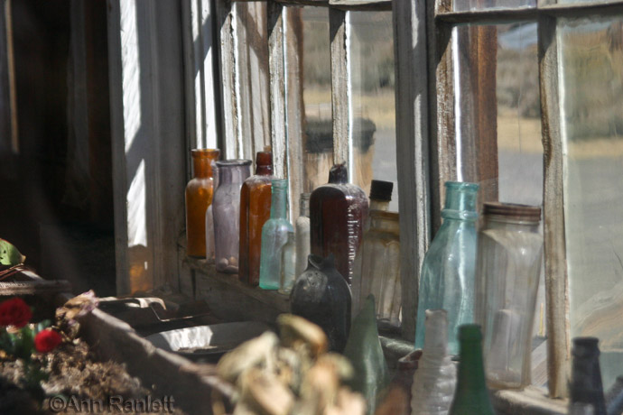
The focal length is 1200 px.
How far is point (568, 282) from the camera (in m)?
1.403
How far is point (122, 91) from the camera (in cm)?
211.5
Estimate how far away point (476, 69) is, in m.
1.528
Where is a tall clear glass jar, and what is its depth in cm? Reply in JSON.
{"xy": [508, 289], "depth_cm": 141.1}
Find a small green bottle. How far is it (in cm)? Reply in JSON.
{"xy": [274, 235], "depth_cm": 180.4}
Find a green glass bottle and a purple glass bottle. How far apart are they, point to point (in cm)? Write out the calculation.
Green glass bottle: pixel (451, 264), depth ~ 146.2 cm
Purple glass bottle: pixel (338, 219), depth ~ 164.5 cm
Offset in the image plane ~ 14.5 cm
Depth offset = 164.5 - 146.2 = 18.3 cm
Straight-line distance = sqrt(offset in the image plane**2 + depth offset**2) = sqrt(14.5**2 + 18.3**2) = 23.3 cm
